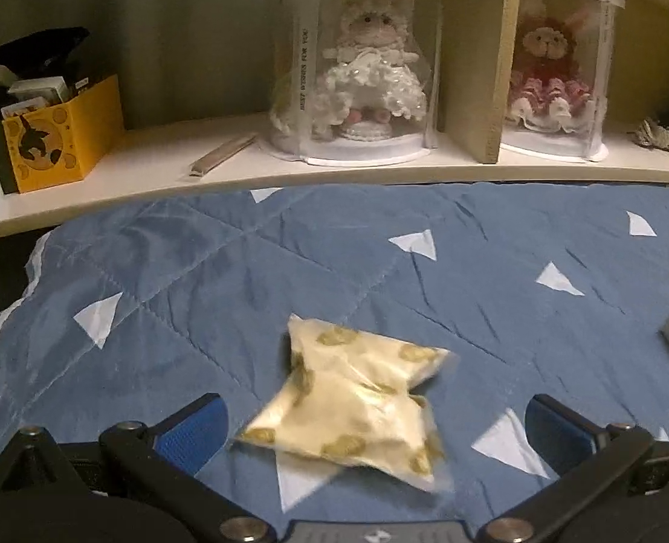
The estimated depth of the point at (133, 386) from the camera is 215 mm.
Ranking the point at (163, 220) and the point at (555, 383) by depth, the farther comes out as the point at (163, 220).
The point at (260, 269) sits 292 mm from the camera.
